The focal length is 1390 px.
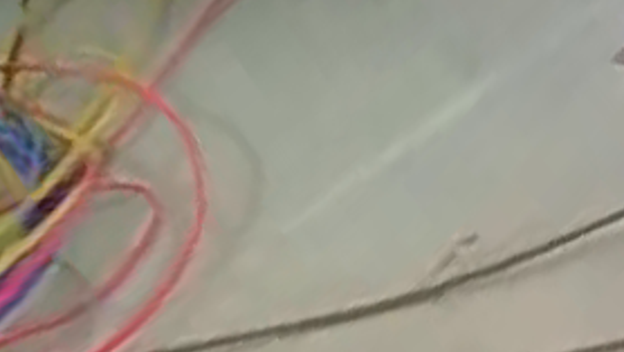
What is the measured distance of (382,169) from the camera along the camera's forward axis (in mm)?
434

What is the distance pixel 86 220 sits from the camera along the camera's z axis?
1.373 feet

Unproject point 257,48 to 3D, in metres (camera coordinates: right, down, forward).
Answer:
(-0.020, -0.048, 0.527)

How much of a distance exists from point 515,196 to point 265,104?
10.8cm

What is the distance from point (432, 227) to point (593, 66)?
110 mm

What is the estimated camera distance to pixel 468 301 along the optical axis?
37.3 cm

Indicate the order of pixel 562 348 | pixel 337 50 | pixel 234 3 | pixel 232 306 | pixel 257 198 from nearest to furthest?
pixel 562 348 < pixel 232 306 < pixel 257 198 < pixel 337 50 < pixel 234 3

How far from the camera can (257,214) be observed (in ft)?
1.38

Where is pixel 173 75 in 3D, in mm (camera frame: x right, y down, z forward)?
(-50, -36, 512)

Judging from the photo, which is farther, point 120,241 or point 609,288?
point 120,241

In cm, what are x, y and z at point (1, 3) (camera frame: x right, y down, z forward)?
(-14.4, -8.0, 66.4)

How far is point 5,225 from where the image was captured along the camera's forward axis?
417 millimetres

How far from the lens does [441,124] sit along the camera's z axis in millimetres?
456

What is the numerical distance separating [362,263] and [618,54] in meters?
0.14

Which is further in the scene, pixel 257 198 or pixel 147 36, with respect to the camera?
pixel 147 36

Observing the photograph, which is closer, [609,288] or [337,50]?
[609,288]

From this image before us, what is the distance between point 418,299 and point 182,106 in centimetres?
14.7

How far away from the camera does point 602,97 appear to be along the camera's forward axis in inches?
17.98

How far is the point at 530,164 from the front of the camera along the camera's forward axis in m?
0.42

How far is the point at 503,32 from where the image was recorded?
0.50 meters

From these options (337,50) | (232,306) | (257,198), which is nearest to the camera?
(232,306)

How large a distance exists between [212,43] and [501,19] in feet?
0.36

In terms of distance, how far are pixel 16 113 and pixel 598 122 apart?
0.20m
